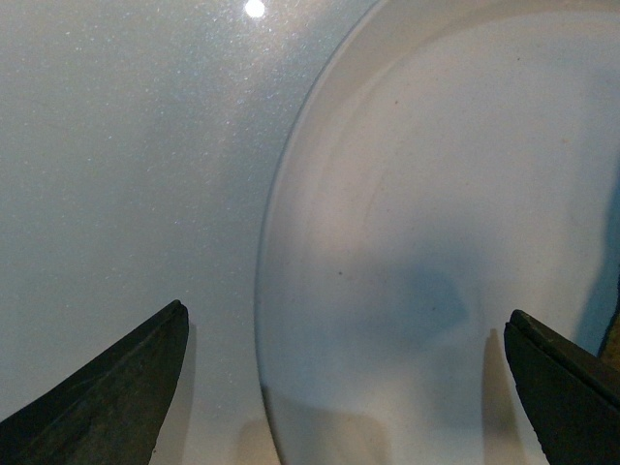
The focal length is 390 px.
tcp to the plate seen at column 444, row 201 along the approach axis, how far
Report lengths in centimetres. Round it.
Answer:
2
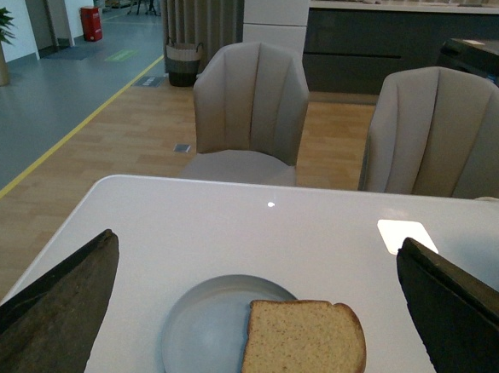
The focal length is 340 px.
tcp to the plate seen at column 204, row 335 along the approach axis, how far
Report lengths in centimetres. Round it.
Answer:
21
